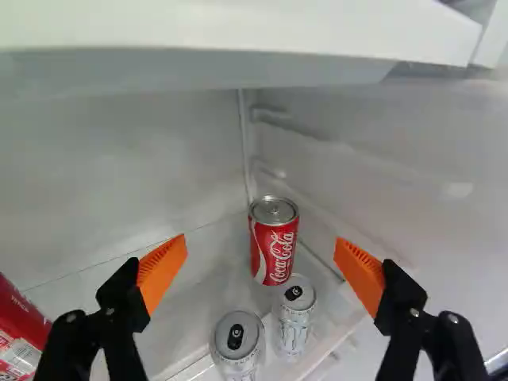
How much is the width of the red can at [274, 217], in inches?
approximately 1.9 in

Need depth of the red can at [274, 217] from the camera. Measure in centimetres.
approximately 19.6 cm

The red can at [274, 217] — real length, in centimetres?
approximately 11.2 cm

